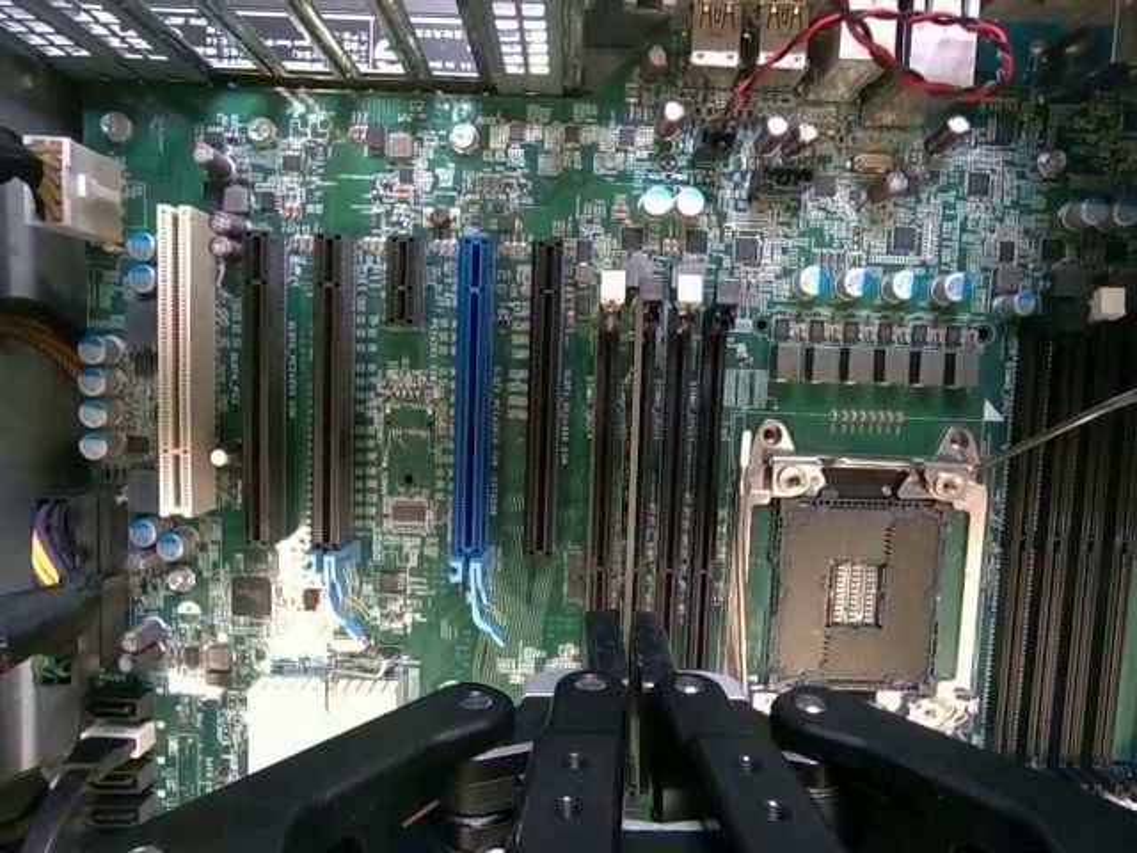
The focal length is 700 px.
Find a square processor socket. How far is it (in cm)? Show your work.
Location: (858, 564)
Endpoints: (779, 591), (935, 599)
Size in the image = √((935 − 779)² + (599 − 591)²) = 156 px
Real size ≈ 4.8 cm
Depth = focal length × real size ÷ size in the image = 700 × 4.8 ÷ 156 = 21.5 cm
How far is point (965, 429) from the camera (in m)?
0.207
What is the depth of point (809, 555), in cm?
20.9
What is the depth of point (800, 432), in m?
0.207
